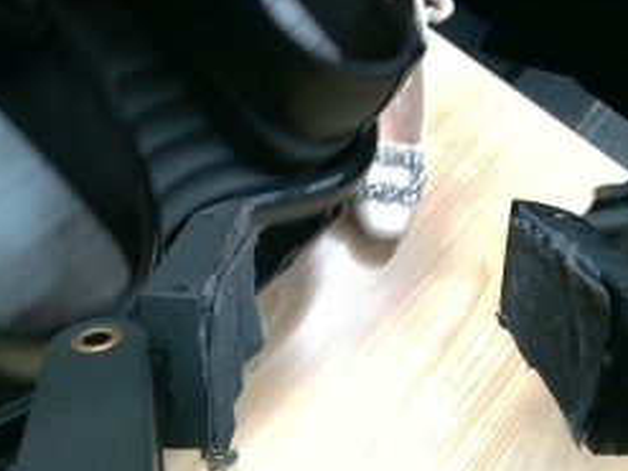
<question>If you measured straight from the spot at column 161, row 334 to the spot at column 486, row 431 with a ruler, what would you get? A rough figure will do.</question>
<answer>33 cm.</answer>
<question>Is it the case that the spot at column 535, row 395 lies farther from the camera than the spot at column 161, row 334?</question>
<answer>Yep.</answer>
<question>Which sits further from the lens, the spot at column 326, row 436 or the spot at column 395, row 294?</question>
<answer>The spot at column 395, row 294.</answer>
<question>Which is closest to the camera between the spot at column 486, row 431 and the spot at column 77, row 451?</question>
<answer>The spot at column 77, row 451.</answer>
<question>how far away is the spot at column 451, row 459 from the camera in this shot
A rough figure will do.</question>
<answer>34 cm.</answer>
